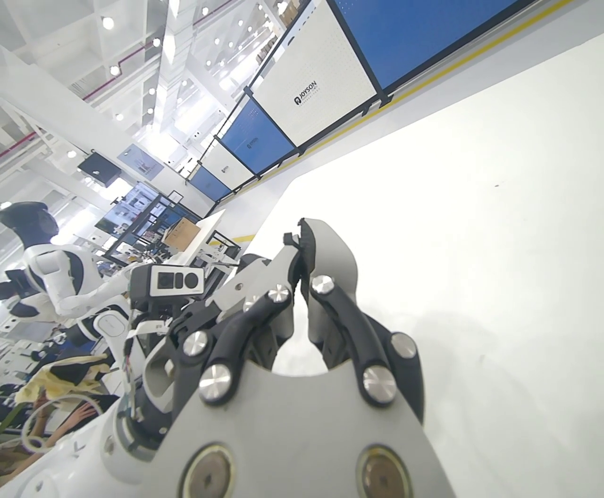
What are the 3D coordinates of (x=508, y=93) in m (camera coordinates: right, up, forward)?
(0.277, 0.197, 0.291)

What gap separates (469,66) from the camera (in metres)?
1.46

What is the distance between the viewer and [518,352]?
149mm

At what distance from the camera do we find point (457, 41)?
157.8 centimetres

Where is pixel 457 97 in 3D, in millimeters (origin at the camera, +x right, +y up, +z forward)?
(977, 904, 1374)

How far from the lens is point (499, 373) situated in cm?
14.9

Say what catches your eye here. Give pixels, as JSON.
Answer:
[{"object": "zip tie", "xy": [288, 238]}]

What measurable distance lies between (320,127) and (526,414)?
275.5 centimetres

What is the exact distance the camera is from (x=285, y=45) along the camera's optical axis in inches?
78.56

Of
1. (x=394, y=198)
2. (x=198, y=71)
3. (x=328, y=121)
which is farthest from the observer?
(x=198, y=71)

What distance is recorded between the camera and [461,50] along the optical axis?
1625mm

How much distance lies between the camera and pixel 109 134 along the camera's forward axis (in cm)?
395.4

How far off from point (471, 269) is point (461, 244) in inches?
1.21

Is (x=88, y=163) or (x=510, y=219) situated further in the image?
(x=88, y=163)

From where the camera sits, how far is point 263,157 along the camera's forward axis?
3.19 meters

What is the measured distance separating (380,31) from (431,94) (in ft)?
2.19

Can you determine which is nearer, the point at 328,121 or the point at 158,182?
the point at 328,121

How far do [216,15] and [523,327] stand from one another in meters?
6.40
